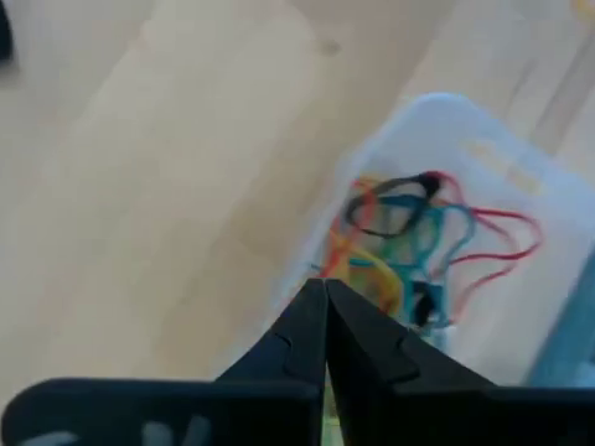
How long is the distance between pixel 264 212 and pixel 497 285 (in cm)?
16.6

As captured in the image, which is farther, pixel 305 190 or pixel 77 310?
pixel 305 190

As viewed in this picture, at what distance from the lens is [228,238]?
0.222 m

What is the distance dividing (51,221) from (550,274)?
31.8 cm

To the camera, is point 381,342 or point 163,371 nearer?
point 381,342

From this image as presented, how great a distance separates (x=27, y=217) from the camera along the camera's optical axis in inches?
7.60

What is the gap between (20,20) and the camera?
0.192 m

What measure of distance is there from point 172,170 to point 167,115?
1.16 inches

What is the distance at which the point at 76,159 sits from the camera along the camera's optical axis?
19.9 centimetres

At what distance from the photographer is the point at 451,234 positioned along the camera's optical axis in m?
0.258

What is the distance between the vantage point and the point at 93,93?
0.202m

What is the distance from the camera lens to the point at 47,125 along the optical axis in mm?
195

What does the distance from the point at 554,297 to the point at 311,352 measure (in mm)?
287

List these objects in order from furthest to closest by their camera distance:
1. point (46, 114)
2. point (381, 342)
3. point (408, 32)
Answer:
point (408, 32) → point (46, 114) → point (381, 342)

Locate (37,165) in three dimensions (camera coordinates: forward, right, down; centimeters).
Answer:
(19.4, -13.1, -2.9)

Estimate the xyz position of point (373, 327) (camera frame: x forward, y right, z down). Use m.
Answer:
(0.076, 0.014, 0.020)

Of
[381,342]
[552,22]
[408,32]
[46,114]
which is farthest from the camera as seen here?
[552,22]

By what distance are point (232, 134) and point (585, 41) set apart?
0.858 feet

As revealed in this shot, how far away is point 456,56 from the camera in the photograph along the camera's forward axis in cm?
26.4

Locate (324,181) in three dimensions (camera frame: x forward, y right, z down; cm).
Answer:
(23.8, 1.5, -2.4)

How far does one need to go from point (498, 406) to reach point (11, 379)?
23.3 cm

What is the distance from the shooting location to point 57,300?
0.647 ft

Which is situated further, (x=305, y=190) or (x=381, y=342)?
(x=305, y=190)
